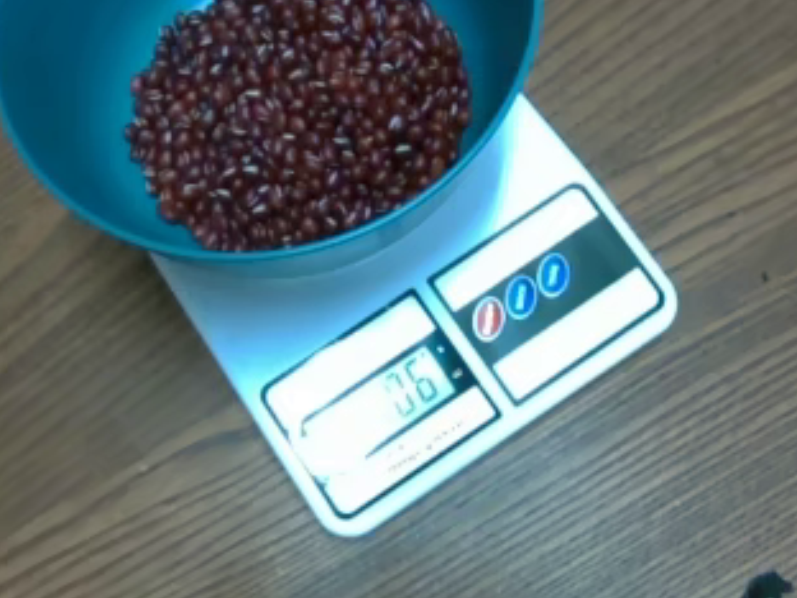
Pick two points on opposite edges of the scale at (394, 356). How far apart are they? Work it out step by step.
Actual size ≈ 15.3 cm
Edges: (245, 405), (596, 182)
Apparent size = sqrt((596 - 245)^2 + (405 - 182)^2) = 416 px
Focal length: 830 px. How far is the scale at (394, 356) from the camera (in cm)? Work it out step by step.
Distance = focal length * actual size / apparent size = 830 * 15.3 / 416 = 30.5 cm
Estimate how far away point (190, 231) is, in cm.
29.1
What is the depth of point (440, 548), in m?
0.298
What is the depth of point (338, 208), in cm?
28.0
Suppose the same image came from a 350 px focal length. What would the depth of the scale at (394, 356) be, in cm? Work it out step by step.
Distance = focal length * actual size / apparent size = 350 * 15.3 / 416 = 12.9 cm
